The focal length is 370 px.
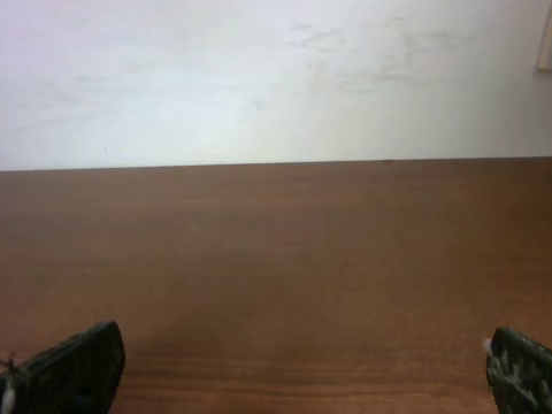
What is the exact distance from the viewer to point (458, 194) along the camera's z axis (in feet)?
1.62

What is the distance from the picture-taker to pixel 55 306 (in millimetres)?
372

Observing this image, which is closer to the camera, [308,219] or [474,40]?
[308,219]

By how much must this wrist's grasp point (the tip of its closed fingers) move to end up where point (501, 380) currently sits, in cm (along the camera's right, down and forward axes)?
(4.6, 0.7, -1.1)

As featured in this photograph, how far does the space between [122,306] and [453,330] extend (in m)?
0.30

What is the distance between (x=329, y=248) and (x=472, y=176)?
11.17 inches

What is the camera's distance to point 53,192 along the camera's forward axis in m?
0.60

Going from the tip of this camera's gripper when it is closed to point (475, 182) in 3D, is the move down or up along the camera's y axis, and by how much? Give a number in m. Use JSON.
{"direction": "up", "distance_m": 0.071}

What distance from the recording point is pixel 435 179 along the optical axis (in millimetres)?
537

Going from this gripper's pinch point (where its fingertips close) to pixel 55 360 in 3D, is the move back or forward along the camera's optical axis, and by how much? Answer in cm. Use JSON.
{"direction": "back", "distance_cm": 2.1}

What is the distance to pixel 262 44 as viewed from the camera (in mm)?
545

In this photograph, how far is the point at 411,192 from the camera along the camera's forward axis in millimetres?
511

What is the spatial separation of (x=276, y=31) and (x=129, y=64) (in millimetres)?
228

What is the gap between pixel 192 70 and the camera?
1.881 ft

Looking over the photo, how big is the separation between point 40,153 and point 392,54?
59.9 centimetres

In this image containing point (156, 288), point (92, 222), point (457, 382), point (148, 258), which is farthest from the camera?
point (92, 222)

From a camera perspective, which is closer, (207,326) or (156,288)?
(207,326)

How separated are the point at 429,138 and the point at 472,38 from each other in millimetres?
156

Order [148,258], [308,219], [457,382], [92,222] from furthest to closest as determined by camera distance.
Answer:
[92,222], [308,219], [148,258], [457,382]

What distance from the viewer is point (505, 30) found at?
0.50m

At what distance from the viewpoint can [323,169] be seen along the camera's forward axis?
59.8 centimetres

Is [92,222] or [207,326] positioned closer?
[207,326]

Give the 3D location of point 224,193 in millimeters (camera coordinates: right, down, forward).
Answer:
(-72, -19, 550)

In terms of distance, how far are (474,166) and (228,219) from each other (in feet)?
1.30

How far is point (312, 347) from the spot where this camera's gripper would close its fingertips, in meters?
0.22

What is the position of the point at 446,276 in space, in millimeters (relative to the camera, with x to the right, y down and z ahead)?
(170, 69, 357)

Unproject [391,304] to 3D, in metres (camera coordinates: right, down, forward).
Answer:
(0.106, 0.089, 0.332)
